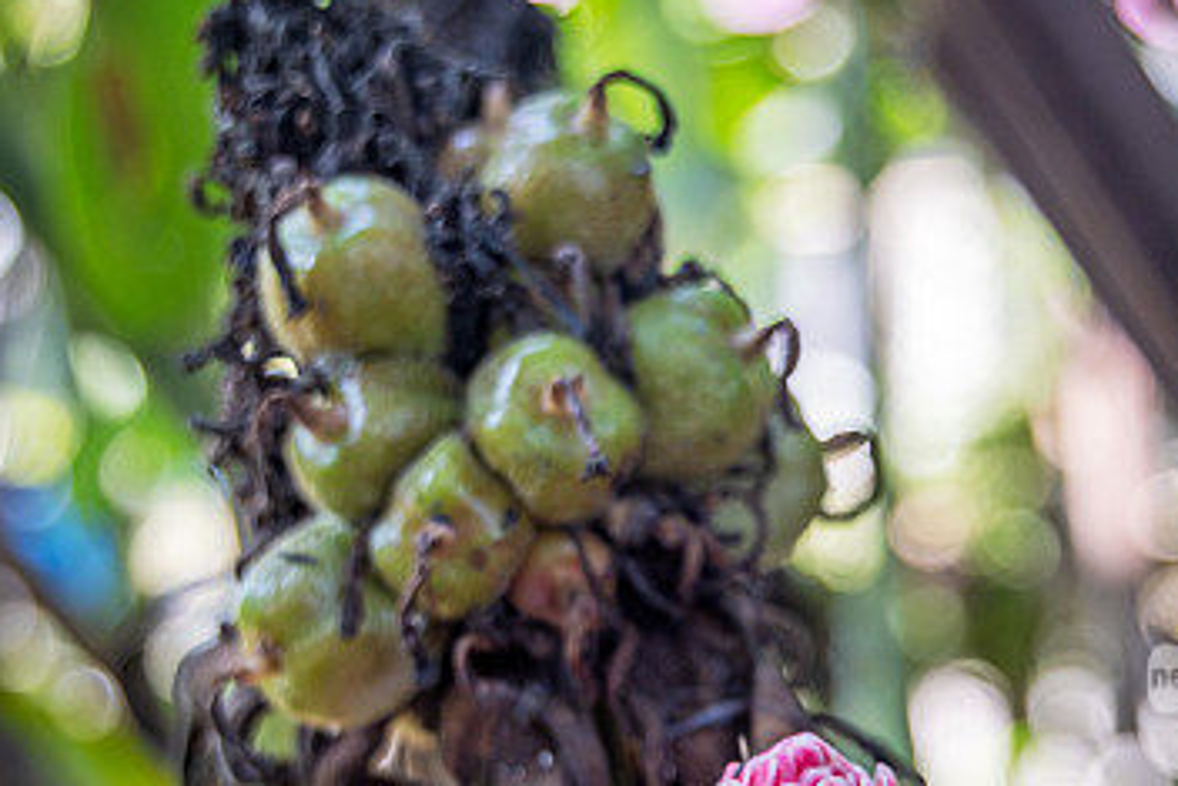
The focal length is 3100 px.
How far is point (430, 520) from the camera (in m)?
0.413
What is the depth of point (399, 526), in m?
0.416
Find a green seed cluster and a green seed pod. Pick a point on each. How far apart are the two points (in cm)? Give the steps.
Green seed cluster: pixel (503, 423), depth ≈ 41.1 cm
Green seed pod: pixel (319, 637), depth ≈ 41.8 cm
Gap in the image plane ≈ 3.8 cm
Depth gap = 41.8 - 41.1 = 0.7 cm
Straight-line distance = √(gap in the image plane² + depth gap²) = √(3.8² + 0.7²) = 3.9 cm
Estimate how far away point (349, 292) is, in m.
0.419
